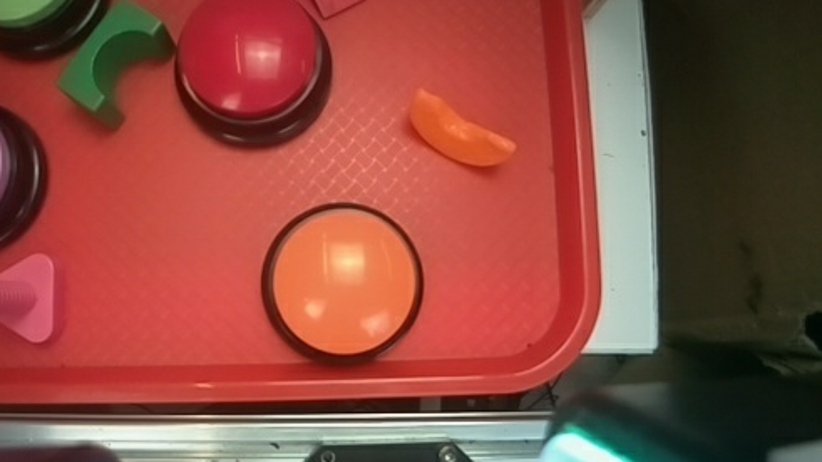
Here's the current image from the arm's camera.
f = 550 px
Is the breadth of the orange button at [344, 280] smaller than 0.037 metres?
no
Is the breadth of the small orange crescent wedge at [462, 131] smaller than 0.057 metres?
yes
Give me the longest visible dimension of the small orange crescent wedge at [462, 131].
6.0 centimetres
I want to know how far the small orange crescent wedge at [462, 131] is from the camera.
30.0 centimetres
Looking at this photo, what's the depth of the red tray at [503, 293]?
31.7 centimetres
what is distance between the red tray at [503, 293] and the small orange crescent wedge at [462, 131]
9.4 centimetres
